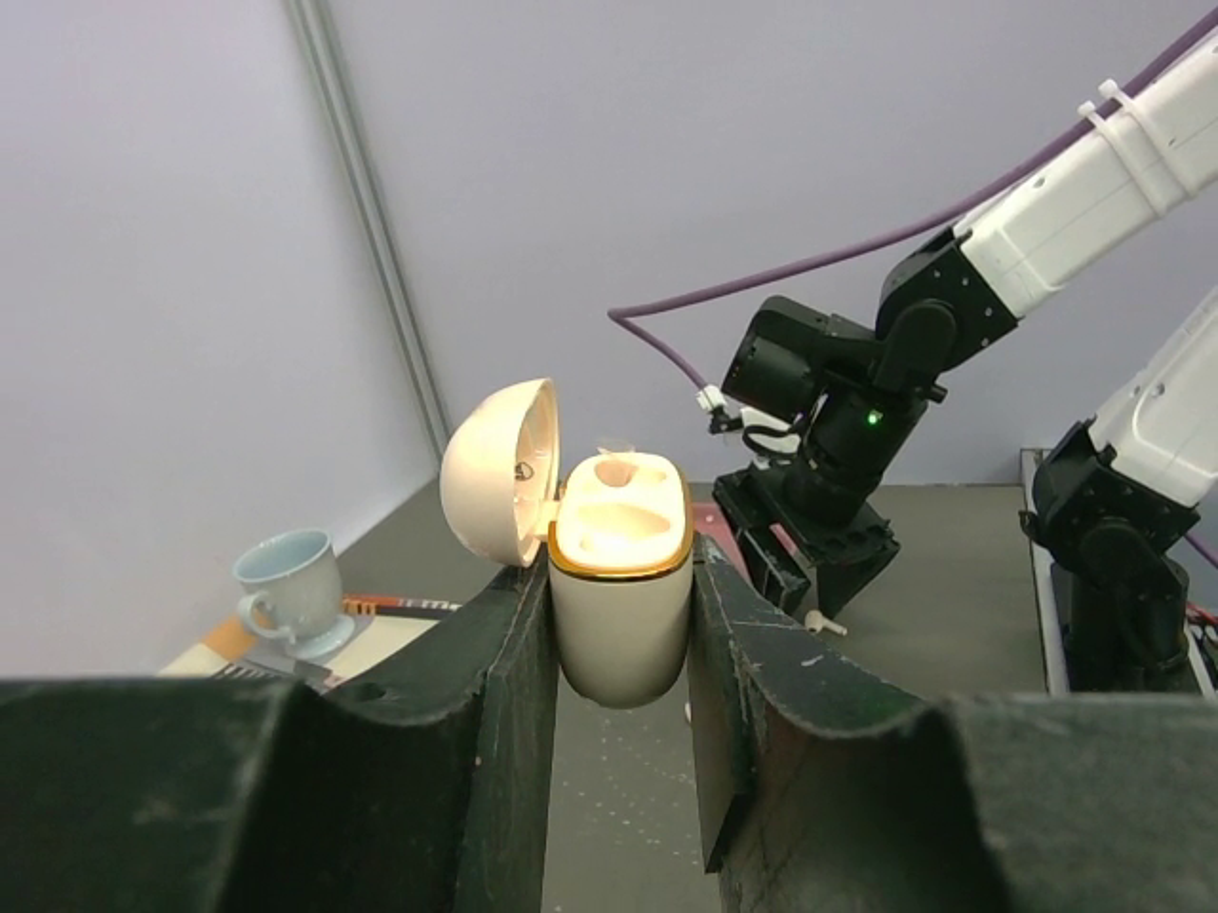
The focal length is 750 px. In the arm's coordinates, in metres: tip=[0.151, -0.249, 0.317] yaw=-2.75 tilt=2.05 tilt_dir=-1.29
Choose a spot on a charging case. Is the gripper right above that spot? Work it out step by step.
Charging case: pixel (615, 531)
Where the gripper would land: (623, 553)
Offset right in the picture ≈ 0.003 m
Offset up in the picture ≈ -0.028 m, ignoring height (the point only appears above the landing spot because of the viewpoint)
Picture right, in the arm's axes = (cos(yaw), sin(yaw)) = (cos(-2.75), sin(-2.75)) = (-0.924, -0.382)
Picture up, in the arm's axes = (-sin(yaw), cos(yaw)) = (0.382, -0.924)
Move = offset right * picture right + offset up * picture up = 0.003 * (-0.924, -0.382) + (-0.028) * (0.382, -0.924) = (-0.013, 0.025) m
New position = tip + move = (0.151, -0.249) + (-0.013, 0.025) = (0.138, -0.224) m
Length of the move = sqrt((-0.013)^2 + 0.025^2) = 0.028 m
Lined up (within 0.02 m)? 0.028 >= 0.02, so no
